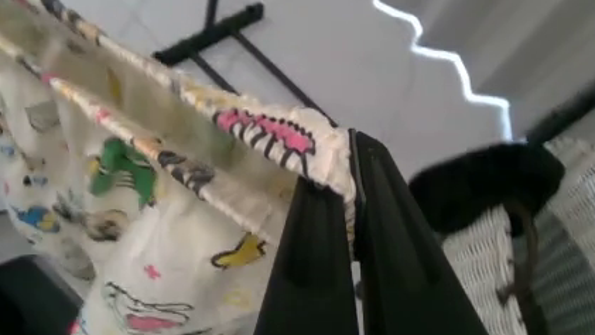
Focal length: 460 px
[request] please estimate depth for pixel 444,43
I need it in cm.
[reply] It's roughly 138.9 centimeters from the lens.
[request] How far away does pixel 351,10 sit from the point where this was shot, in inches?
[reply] Looks like 55.6 inches.
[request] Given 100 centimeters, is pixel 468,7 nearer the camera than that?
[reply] nope
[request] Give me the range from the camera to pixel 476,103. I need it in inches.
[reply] Somewhere near 54.6 inches.
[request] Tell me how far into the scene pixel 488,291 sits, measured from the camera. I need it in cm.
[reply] Roughly 60.9 centimeters.
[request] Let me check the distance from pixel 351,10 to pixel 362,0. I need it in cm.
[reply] About 7.0 centimeters.
